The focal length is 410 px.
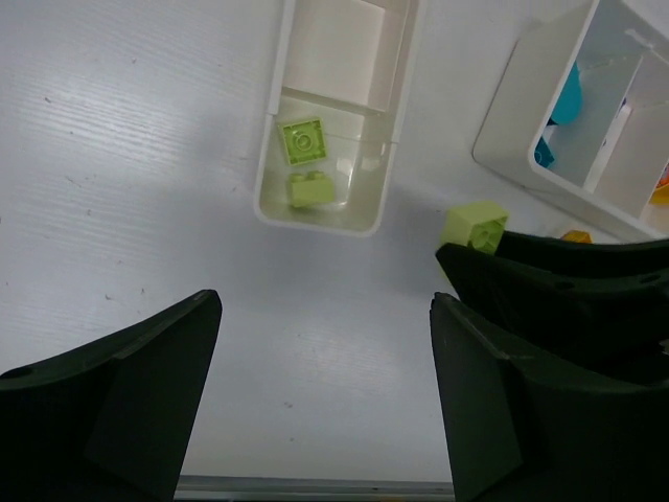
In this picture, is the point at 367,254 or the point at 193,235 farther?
the point at 367,254

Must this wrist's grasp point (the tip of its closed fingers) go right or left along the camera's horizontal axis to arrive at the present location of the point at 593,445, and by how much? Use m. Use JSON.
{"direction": "right", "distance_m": 0.040}

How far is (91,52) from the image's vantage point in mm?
284

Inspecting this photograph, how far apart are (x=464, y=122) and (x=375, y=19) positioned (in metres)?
0.123

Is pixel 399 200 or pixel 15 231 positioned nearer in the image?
pixel 15 231

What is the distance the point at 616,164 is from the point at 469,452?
0.451 m

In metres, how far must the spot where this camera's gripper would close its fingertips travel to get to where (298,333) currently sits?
0.242

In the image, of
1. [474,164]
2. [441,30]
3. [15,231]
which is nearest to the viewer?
[15,231]

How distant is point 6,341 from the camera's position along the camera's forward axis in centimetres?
31.1

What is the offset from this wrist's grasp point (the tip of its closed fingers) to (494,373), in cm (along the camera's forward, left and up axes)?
(-6.8, -3.8, -0.7)

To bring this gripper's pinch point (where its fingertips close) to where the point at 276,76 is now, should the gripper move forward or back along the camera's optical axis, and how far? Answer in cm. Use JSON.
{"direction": "forward", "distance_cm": 12.0}

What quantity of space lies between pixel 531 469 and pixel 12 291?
362mm

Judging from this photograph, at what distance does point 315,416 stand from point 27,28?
0.389 metres

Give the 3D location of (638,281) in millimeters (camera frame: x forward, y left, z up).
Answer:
(161, -120, -11)

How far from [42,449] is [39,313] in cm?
30.7

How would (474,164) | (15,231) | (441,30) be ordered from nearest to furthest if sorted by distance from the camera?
(15,231) < (441,30) < (474,164)

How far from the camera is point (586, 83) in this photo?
39.1 cm

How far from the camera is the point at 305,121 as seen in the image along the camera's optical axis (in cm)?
31.3

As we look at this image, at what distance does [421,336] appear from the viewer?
1.400 feet

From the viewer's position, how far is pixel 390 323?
411mm

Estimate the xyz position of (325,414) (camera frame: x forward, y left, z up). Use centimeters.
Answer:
(41.4, 0.9, -16.2)

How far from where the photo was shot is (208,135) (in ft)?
1.048

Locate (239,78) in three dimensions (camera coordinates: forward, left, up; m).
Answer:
(0.316, 0.073, 0.136)

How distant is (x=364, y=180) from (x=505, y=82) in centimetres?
16.6

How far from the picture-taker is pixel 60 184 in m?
0.297

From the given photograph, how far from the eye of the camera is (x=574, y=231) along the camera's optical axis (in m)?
0.451

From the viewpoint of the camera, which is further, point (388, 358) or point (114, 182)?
point (388, 358)
